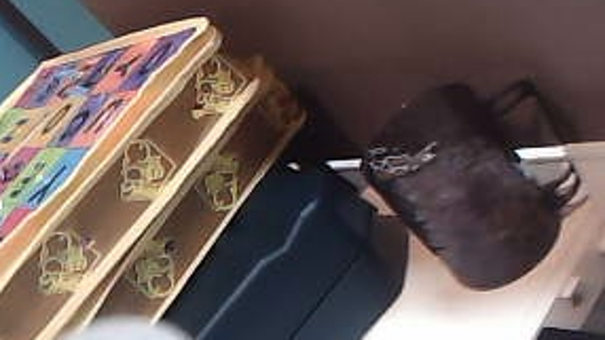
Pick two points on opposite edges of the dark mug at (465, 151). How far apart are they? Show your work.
Physical size ≈ 11.6 cm
Endpoints: (418, 96), (548, 249)
Size in the image = √((548 − 418)² + (249 − 96)²) = 201 px
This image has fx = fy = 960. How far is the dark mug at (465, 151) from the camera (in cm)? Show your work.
Distance = focal length × physical size / size in the image = 960 × 11.6 / 201 = 55.4 cm
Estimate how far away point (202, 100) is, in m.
0.610
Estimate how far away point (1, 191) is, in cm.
65.0
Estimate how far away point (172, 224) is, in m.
0.616
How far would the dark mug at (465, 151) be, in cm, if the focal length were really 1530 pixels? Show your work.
Distance = focal length × physical size / size in the image = 1530 × 11.6 / 201 = 88.3 cm
